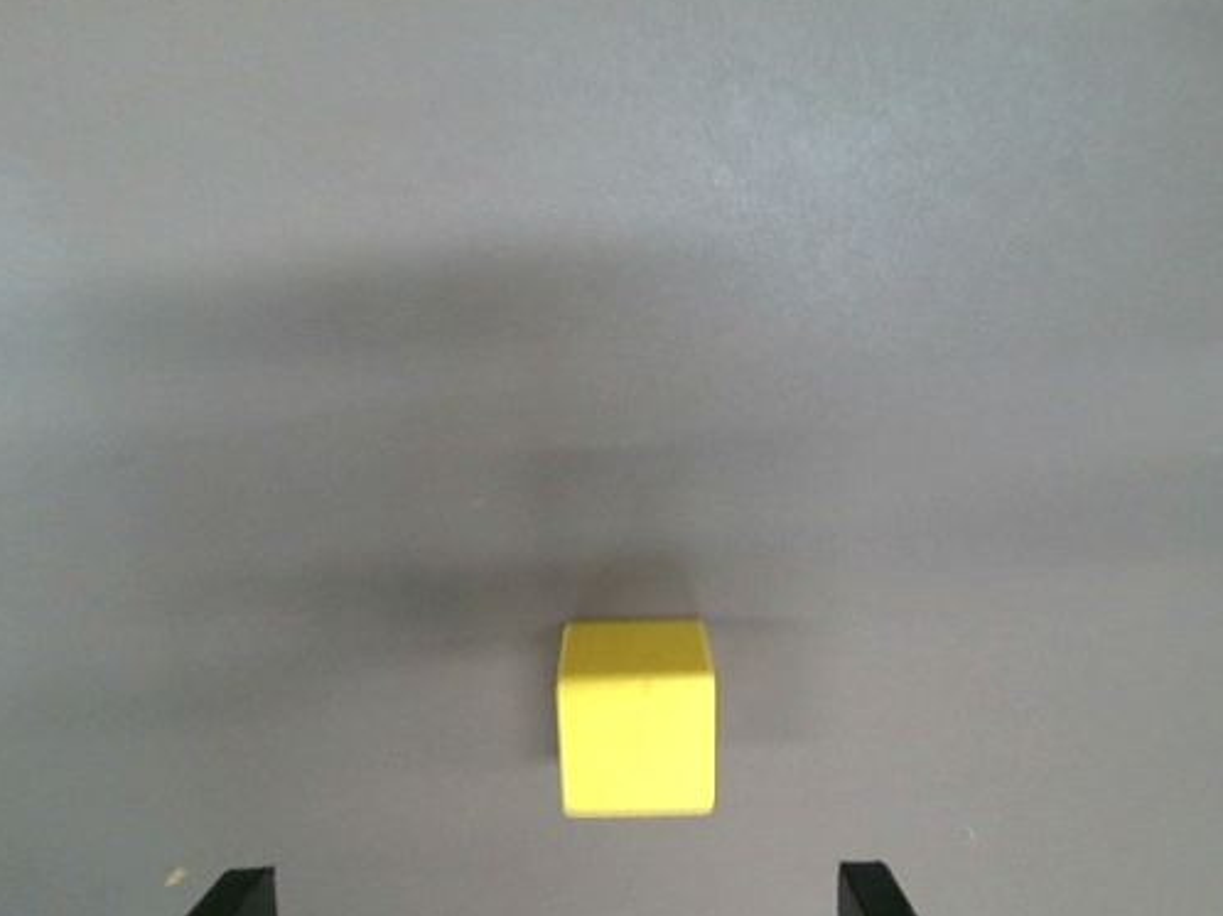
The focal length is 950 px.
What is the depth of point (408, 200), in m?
0.30
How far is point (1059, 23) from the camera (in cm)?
28.7
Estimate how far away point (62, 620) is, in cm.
34.5
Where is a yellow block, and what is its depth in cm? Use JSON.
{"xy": [634, 679], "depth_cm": 30.2}
